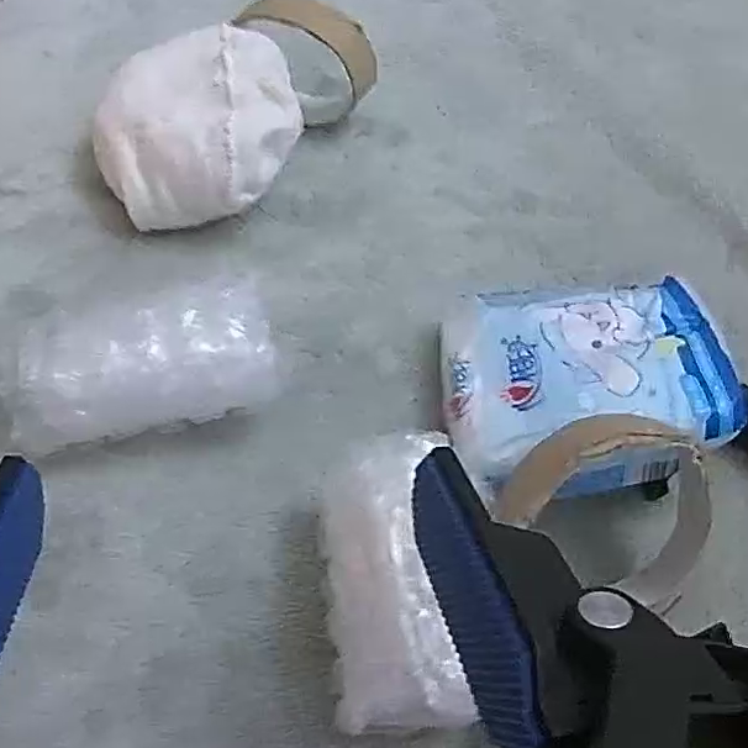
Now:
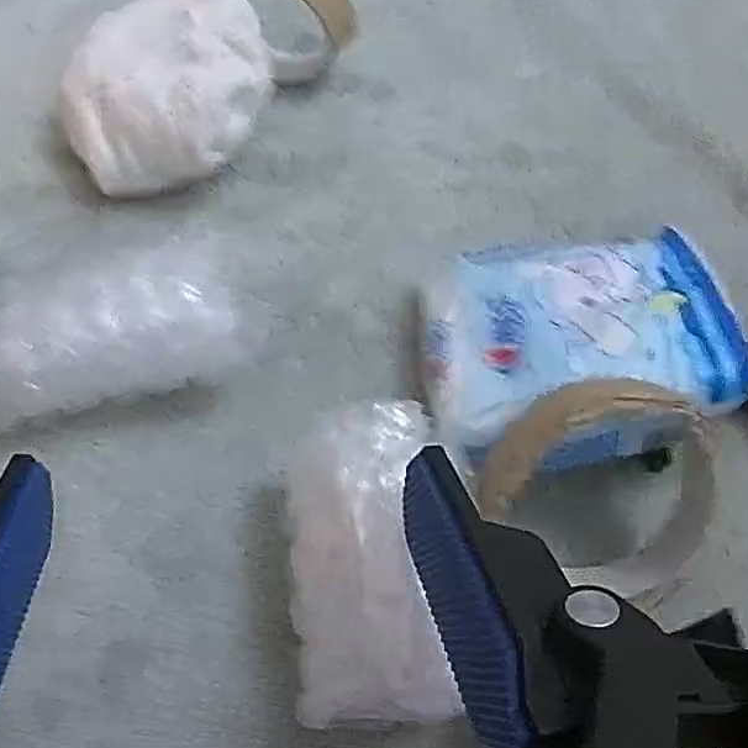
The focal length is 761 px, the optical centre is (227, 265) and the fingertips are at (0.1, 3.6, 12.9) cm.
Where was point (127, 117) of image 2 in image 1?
[165, 157]
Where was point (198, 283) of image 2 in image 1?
[242, 320]
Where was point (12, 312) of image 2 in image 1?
[63, 342]
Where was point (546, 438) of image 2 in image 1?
[560, 470]
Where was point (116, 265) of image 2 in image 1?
[158, 300]
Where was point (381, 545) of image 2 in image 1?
[415, 565]
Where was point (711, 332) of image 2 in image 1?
[708, 373]
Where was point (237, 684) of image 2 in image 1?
[272, 693]
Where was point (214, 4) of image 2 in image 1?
[246, 49]
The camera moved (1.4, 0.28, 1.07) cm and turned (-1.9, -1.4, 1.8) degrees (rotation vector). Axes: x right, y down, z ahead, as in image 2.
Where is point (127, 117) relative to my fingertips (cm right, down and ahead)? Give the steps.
Same point in image 1: (165, 157)
Lens distortion: small
Corrected for the turn = (165, 157) rotated by (1.9, 1.4, -1.8) degrees = (180, 133)
Disparity in x = 180 - 127 = 53 px
Pixels from centre = 180 - 227 = -47 px
Depth = (focal length * move right - pixels from centre * move ahead) / disparity = (761 * 1.4 - (-47) * 1.07) / 53 = (1065.4 - (-50.29)) / 53 = 1115.69 / 53 = 21.1 cm
Right of the camera = (x - centre x) * depth / focal length = (127 - 227) * 21.1 / 761 = -2.8 cm
Down from the camera = (y - centre y) * depth / focal length = (117 - 265) * 21.1 / 761 = -4.1 cm
Offset = (right, down, depth) - fingertips = (-2.8, -4.1, 21.1) - (0.1, 3.6, 12.9) = (-2.9, -7.7, 8.2) cm
Between the fingers? no
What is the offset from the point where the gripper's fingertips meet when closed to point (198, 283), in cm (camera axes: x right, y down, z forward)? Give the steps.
Same point in image 1: (242, 320)
Lens distortion: small
Corrected for the turn = (242, 320) rotated by (1.9, 1.4, -1.8) degrees = (262, 294)
Disparity in x = 262 - 198 = 64 px
Pixels from centre = 262 - 227 = 35 px
Depth = (focal length * move right - pixels from centre * move ahead) / disparity = (761 * 1.4 - 35 * 1.07) / 64 = (1065.4 - 37.45) / 64 = 1027.95 / 64 = 16.1 cm
Right of the camera = (x - centre x) * depth / focal length = (198 - 227) * 16.1 / 761 = -0.6 cm
Down from the camera = (y - centre y) * depth / focal length = (283 - 265) * 16.1 / 761 = 0.4 cm
Offset = (right, down, depth) - fingertips = (-0.6, 0.4, 16.1) - (0.1, 3.6, 12.9) = (-0.7, -3.2, 3.2) cm
Between the fingers? no
